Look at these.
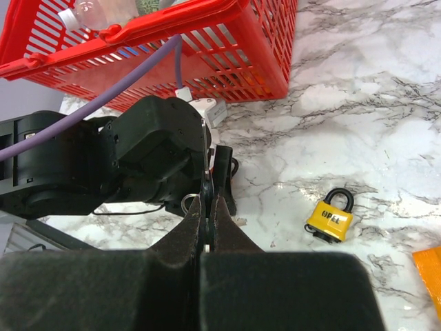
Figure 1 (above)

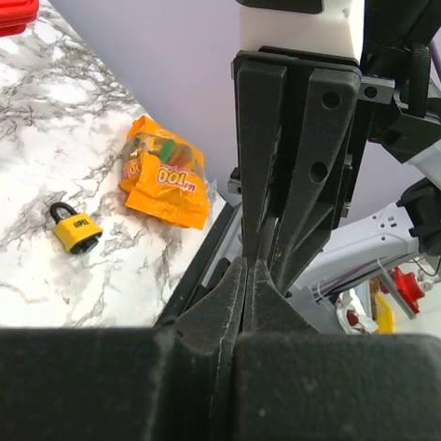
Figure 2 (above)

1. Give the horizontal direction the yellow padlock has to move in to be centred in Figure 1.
left
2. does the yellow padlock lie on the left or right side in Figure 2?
left
